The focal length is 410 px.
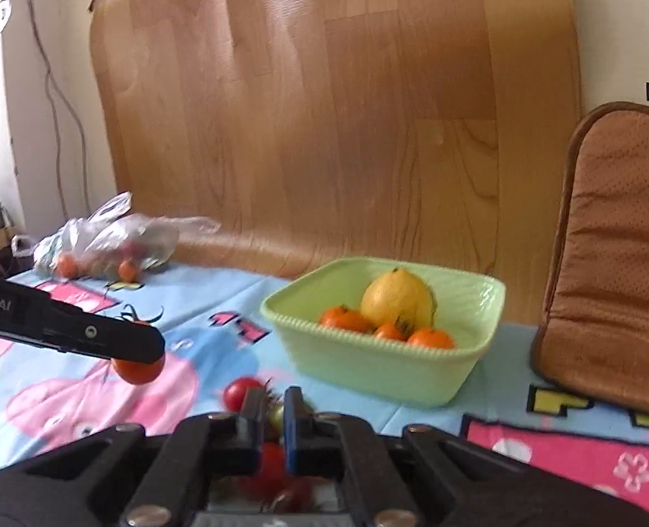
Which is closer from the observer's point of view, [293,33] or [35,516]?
[35,516]

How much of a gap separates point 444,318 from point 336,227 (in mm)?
193

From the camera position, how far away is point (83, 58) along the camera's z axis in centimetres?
65.8

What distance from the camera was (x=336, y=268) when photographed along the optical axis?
416mm

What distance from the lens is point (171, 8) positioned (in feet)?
1.697

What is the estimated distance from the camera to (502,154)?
38.9 cm

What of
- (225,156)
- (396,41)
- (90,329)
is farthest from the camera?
(225,156)

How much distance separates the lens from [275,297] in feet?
1.085

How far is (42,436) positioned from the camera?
225 millimetres

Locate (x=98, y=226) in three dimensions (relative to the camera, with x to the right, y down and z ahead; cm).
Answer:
(-33.3, -6.1, 55.8)

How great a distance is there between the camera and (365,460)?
0.074m

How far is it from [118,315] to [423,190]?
0.363 metres

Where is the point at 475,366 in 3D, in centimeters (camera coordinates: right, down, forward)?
(12.3, 8.0, 31.4)

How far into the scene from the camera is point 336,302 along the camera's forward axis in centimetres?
40.2

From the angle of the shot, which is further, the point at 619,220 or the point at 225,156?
the point at 225,156

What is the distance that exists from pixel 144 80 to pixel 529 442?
2.297ft

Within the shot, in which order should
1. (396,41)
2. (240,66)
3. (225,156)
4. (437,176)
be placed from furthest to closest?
(225,156), (240,66), (437,176), (396,41)

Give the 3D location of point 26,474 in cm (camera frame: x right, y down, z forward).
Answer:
(-5.1, 3.6, 5.2)

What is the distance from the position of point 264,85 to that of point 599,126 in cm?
38.7

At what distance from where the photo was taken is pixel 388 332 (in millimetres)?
316

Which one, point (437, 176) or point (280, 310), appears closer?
point (280, 310)

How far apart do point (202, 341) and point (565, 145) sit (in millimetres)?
395

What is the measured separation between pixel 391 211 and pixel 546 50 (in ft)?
0.835
